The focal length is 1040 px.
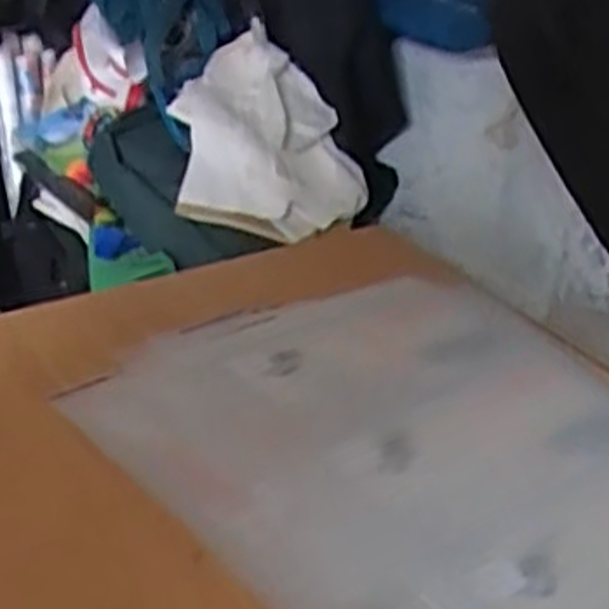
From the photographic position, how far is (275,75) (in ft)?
4.689

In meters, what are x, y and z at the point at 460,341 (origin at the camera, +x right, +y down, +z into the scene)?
(0.107, 0.026, 0.719)

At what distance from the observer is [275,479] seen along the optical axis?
0.580m

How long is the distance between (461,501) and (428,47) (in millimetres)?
869

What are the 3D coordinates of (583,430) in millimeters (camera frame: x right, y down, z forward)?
(172, 77, 645)

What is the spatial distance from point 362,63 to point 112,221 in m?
0.415

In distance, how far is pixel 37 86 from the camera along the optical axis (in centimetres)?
173.5

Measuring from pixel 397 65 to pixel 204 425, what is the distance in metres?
0.837

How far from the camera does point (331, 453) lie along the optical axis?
0.600 metres

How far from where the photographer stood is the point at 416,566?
52.7 cm

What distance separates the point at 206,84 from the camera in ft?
4.672

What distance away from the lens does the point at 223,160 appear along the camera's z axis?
1.366 metres

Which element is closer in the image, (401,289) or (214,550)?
(214,550)

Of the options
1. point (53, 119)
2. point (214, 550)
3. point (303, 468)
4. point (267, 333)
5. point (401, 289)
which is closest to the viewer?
point (214, 550)

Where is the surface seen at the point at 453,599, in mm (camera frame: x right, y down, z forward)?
(72, 144, 511)

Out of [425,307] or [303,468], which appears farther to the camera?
[425,307]

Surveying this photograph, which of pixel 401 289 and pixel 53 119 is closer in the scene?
pixel 401 289

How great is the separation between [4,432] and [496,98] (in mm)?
799

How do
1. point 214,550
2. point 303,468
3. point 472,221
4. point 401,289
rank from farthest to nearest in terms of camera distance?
point 472,221 → point 401,289 → point 303,468 → point 214,550

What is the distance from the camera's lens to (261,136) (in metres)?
1.361

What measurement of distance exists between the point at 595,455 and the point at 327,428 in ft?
0.528

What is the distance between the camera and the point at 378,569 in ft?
1.719

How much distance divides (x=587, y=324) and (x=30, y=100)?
41.62 inches
